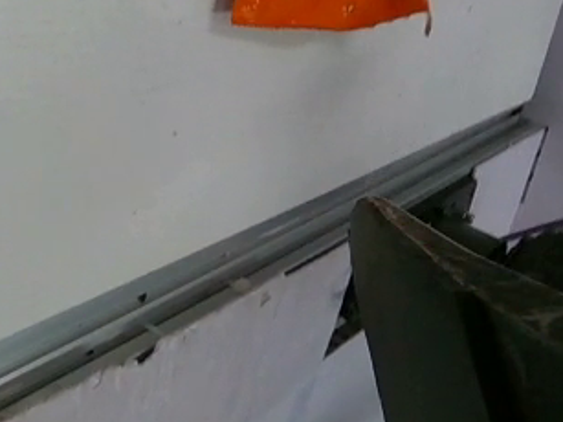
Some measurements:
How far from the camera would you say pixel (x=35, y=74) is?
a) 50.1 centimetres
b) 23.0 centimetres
b) 23.0 centimetres
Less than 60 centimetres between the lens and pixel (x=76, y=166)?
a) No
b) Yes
b) Yes
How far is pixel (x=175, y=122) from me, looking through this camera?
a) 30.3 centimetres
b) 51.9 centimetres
a) 30.3 centimetres
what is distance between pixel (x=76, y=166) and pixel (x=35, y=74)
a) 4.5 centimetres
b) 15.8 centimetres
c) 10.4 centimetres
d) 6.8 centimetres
a) 4.5 centimetres
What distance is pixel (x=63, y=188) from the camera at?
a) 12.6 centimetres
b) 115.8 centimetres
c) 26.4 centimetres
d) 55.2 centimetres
c) 26.4 centimetres
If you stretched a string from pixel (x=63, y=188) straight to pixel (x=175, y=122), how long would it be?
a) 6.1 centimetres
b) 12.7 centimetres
a) 6.1 centimetres
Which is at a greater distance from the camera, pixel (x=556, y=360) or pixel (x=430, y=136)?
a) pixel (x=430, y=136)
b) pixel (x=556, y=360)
a) pixel (x=430, y=136)
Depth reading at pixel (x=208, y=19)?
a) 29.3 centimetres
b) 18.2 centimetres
a) 29.3 centimetres
